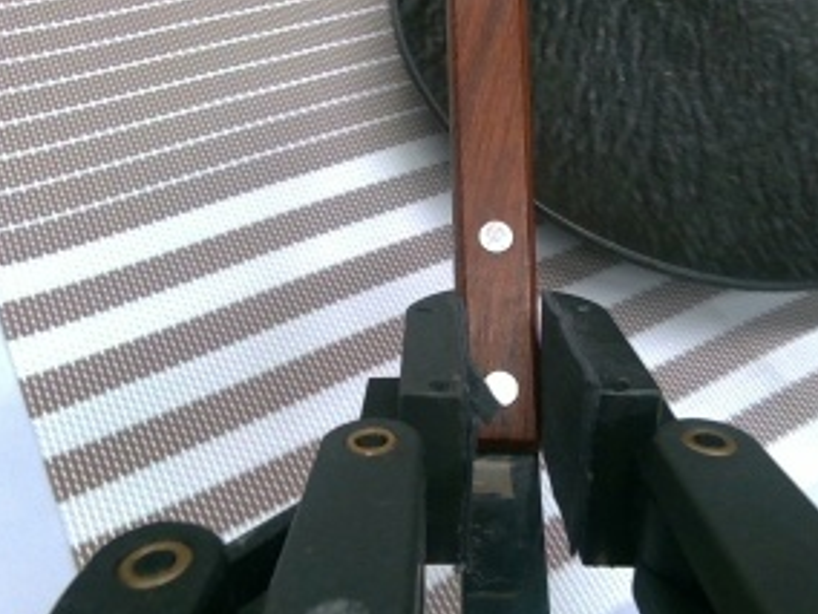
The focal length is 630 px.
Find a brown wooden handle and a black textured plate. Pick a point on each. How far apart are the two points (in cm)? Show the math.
Brown wooden handle: at (502, 278), depth ≈ 10.1 cm
Black textured plate: at (758, 116), depth ≈ 22.2 cm
Offset in the image plane ≈ 12.5 cm
Depth offset = 22.2 − 10.1 = 12.1 cm
Total distance = √(offset in the image plane² + depth offset²) = √(12.5² + 12.1²) = 17.4 cm
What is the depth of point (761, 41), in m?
0.238
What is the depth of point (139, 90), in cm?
20.1
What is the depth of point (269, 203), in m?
0.189
